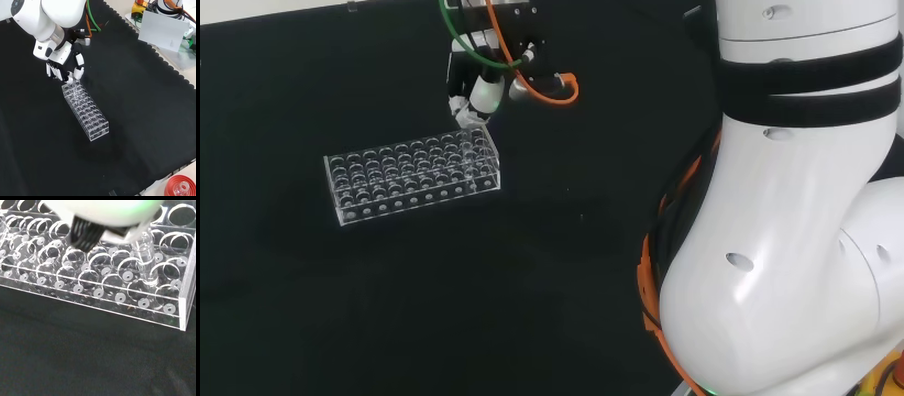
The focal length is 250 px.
The rack at (96,281) and pixel (94,386) are 3.8 inches apart.
The range from the camera to pixel (64,369) is 9.3 inches.
Looking through the camera, the rack at (96,281) is about 9.7 inches away.
